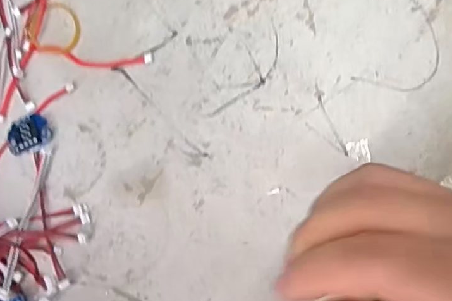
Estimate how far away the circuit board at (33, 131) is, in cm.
27.8
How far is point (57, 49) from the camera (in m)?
0.280
